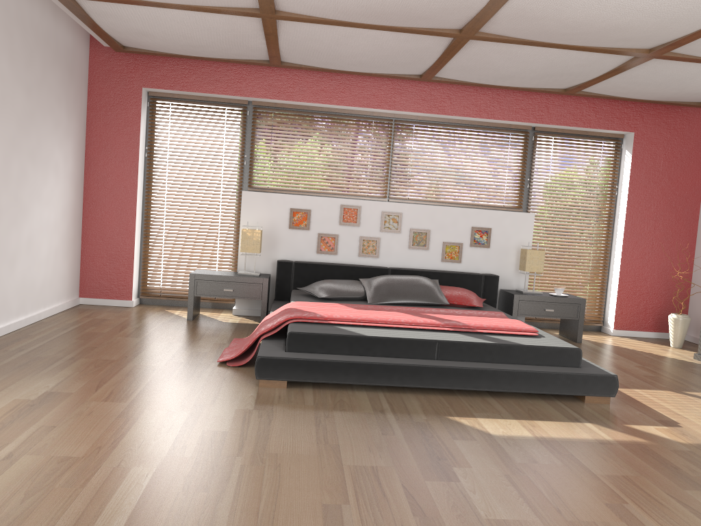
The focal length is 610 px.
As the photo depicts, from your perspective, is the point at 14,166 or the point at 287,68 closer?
the point at 14,166

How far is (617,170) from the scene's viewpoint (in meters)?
6.40

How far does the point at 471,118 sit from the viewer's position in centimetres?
607

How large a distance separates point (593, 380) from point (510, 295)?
2.14m

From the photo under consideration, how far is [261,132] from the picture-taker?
20.1 ft

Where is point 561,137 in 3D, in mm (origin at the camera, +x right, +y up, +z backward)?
(2218, 1319, -6376)

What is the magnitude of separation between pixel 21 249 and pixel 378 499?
3.62 meters

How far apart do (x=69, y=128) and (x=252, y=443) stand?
390cm

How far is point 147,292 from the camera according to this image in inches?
241

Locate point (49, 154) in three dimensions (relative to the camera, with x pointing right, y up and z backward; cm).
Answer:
(-246, 89, -496)

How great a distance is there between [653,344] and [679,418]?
2653 mm

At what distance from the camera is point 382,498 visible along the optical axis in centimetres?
223

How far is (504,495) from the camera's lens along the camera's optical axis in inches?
91.6

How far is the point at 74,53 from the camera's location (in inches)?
210

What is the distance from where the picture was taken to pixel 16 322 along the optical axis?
4513 millimetres

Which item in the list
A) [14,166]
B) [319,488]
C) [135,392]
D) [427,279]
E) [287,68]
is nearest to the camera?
[319,488]

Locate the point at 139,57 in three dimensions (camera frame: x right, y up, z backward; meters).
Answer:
(-1.99, 1.94, -5.73)

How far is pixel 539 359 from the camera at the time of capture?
3786 mm

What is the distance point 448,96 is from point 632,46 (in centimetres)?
197

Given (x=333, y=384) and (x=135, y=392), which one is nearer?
(x=135, y=392)

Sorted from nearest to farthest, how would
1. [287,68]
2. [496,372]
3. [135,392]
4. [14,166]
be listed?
[135,392], [496,372], [14,166], [287,68]

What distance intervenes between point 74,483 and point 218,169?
4257mm
